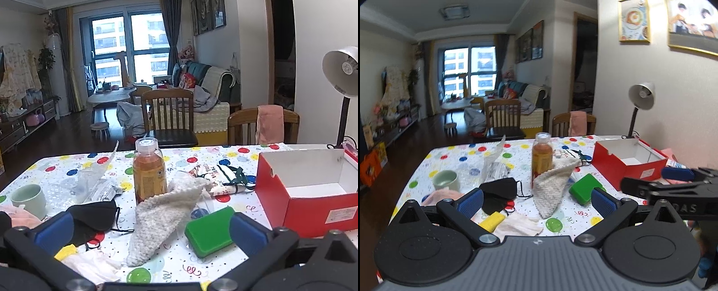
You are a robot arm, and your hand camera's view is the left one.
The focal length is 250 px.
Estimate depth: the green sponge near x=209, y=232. Approximately 0.42 m.
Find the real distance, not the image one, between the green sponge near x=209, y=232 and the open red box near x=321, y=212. Estimated: 0.22 m.
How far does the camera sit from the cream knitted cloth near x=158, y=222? Its depth is about 0.44 m.
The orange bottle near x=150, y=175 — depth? About 0.46 m from the camera.
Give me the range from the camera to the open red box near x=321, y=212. Somewhere near 0.40 m.
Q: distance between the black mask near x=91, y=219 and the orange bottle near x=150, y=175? About 0.17 m, straight-line.
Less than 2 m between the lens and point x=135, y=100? No
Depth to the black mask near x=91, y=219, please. The camera is 0.49 m from the black mask near x=91, y=219.
